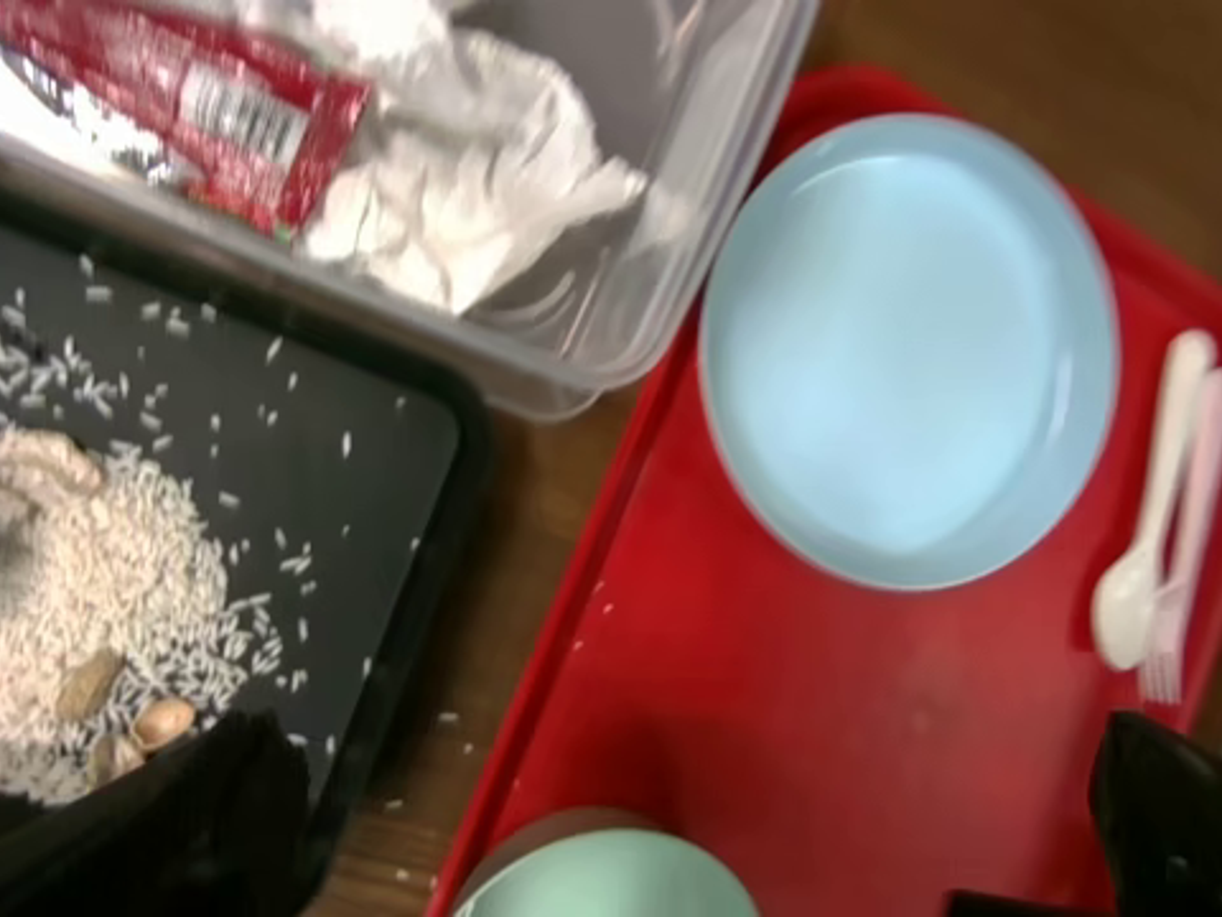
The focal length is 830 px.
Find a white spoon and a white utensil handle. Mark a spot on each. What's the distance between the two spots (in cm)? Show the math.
White spoon: at (1123, 594), depth ~ 37.1 cm
White utensil handle: at (1192, 355), depth ~ 37.8 cm
Difference in the image plane ~ 11.5 cm
Depth difference = 37.8 - 37.1 = 0.7 cm
Distance = sqrt(difference in the image plane**2 + depth difference**2) = sqrt(11.5**2 + 0.7**2) = 11.5 cm
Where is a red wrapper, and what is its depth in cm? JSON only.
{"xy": [253, 113], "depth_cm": 24.0}
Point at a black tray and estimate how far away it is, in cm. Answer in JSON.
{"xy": [400, 492], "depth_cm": 28.9}
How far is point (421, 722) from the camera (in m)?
0.296
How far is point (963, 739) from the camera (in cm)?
36.1
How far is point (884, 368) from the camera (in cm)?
34.0
